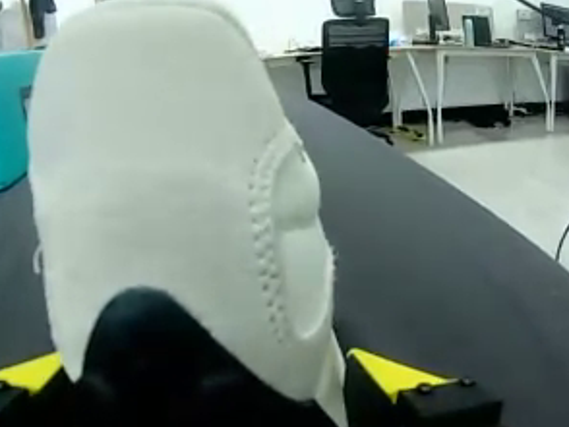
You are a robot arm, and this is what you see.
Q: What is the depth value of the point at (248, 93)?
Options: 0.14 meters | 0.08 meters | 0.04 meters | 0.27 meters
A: 0.08 meters
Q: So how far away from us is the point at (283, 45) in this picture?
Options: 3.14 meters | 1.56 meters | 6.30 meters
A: 3.14 meters
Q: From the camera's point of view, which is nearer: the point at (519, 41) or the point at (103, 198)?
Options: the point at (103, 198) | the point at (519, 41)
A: the point at (103, 198)
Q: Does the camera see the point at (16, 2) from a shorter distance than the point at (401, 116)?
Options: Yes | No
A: Yes
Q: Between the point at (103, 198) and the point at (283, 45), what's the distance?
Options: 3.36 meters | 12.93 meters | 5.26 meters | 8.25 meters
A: 3.36 meters
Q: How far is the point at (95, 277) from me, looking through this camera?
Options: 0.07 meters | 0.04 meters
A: 0.07 meters
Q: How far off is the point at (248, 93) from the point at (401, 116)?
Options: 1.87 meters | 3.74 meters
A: 3.74 meters
